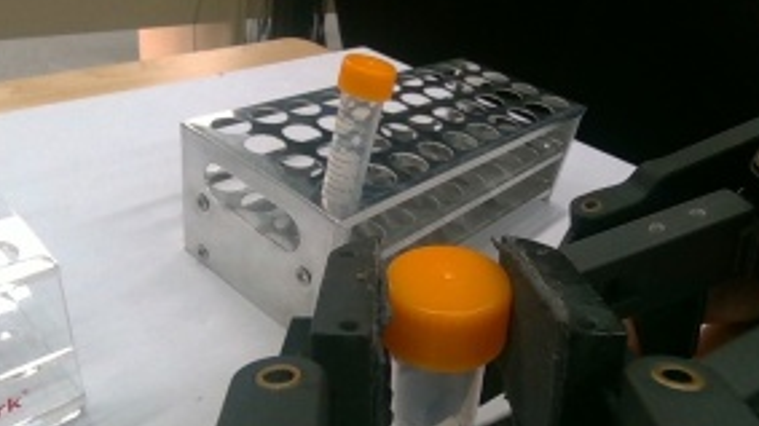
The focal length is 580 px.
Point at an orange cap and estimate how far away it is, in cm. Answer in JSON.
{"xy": [449, 285], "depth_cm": 8.6}
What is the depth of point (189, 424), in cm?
22.9
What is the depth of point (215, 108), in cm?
45.7
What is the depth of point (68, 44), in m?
2.092
